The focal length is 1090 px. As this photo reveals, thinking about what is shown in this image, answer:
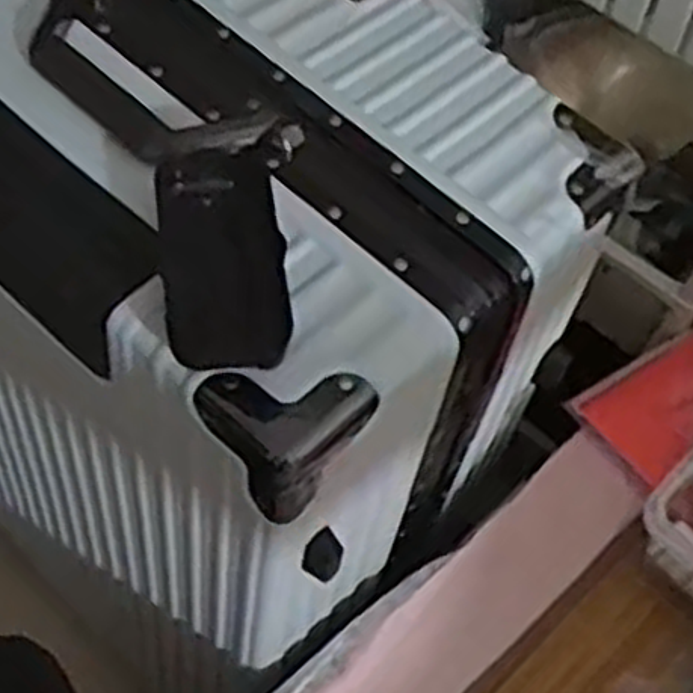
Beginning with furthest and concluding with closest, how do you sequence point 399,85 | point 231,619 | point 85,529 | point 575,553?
1. point 85,529
2. point 575,553
3. point 231,619
4. point 399,85

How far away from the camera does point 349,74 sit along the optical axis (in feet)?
1.89

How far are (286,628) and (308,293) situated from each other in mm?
244

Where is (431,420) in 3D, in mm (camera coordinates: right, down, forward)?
(42, 37, 548)

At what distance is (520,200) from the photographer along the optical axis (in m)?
0.54

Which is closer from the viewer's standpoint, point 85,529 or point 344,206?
point 344,206

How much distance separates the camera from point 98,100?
52.7 centimetres

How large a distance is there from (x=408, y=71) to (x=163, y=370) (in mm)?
220

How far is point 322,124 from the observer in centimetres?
54.6

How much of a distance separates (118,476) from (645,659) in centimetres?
33.6

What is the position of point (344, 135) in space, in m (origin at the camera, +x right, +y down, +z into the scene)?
(-0.001, -0.105, 0.545)

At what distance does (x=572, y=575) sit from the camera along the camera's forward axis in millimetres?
703

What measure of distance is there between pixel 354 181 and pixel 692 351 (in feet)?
1.11

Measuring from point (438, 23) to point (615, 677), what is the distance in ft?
1.30

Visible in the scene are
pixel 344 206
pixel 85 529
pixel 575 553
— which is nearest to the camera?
pixel 344 206

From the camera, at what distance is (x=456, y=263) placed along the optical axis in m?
0.51

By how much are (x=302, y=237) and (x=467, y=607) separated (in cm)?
29.7

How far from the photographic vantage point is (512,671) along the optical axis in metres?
0.65

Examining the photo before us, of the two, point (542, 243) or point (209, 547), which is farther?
point (209, 547)

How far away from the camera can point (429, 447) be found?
58.2 cm

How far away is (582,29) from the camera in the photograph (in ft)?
2.70

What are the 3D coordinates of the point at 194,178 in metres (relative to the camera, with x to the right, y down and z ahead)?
(-0.070, -0.077, 0.500)

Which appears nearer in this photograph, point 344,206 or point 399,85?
point 344,206
